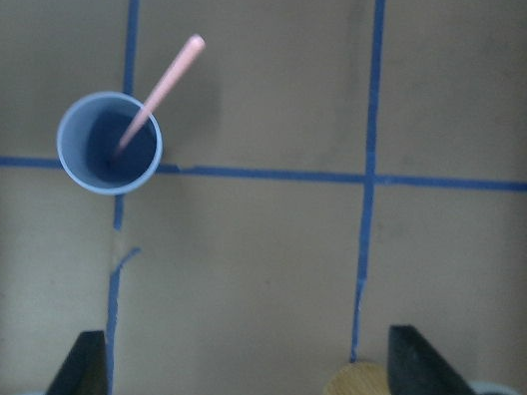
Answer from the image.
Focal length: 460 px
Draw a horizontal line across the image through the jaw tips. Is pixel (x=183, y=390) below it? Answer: yes
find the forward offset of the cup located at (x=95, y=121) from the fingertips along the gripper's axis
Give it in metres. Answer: 0.264
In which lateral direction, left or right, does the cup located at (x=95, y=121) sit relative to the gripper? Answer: left
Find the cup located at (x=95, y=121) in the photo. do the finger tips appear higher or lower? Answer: lower
